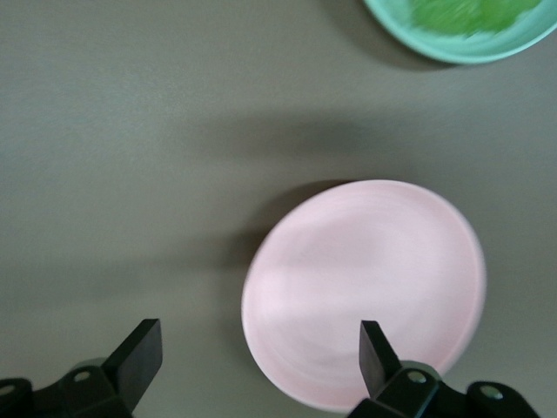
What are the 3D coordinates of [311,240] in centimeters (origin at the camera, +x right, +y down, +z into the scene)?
(2.4, 2.3, 27.4)

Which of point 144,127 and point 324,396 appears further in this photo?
point 324,396

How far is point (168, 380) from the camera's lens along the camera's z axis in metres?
0.289

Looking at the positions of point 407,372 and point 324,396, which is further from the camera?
point 324,396

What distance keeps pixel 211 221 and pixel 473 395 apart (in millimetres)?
204

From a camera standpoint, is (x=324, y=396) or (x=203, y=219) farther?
(x=324, y=396)

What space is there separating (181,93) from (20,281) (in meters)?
0.185

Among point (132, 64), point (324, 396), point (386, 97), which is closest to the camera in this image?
point (132, 64)

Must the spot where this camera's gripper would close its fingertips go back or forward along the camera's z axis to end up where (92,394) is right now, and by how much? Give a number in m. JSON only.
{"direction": "back", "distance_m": 0.067}

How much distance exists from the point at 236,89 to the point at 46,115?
130mm

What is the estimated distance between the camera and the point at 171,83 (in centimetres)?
23.5

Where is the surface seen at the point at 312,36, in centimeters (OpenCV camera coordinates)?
(2.2, -12.7, 24.2)

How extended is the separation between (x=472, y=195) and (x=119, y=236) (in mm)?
293

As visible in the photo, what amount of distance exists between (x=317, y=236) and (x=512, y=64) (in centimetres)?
21.0

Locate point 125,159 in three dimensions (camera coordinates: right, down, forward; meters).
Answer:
(-0.112, -0.038, 0.242)

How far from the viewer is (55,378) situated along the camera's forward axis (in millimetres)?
273

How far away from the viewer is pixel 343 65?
0.820 ft

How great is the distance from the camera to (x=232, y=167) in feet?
0.836

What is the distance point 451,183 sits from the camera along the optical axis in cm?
28.6

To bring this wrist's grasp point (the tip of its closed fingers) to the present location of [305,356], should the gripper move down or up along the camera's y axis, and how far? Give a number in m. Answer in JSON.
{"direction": "down", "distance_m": 0.062}

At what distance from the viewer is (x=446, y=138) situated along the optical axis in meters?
0.276

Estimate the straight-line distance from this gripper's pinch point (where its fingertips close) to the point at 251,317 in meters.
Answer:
0.105

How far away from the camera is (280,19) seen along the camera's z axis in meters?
0.236

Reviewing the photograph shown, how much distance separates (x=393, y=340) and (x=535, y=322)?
0.158 metres

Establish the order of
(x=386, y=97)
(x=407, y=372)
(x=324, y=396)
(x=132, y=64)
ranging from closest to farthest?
(x=407, y=372), (x=132, y=64), (x=386, y=97), (x=324, y=396)

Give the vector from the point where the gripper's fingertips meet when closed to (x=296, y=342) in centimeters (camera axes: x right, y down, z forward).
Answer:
(2.3, 4.9, 12.4)

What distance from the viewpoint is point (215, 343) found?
28.7 centimetres
